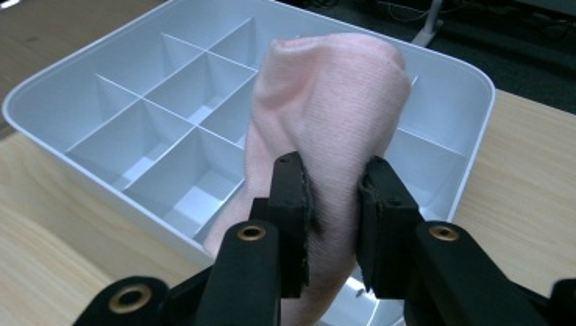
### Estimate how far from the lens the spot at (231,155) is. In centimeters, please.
Its depth is about 26.0 centimeters.

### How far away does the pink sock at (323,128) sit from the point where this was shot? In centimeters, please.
Estimated at 9.0 centimeters.

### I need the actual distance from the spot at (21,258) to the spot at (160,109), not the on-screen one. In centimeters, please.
~14.9 centimeters

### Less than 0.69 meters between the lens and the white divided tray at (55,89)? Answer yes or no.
Yes.

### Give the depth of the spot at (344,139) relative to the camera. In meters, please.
Depth: 0.088 meters.

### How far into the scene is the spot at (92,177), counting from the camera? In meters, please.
0.205 meters.

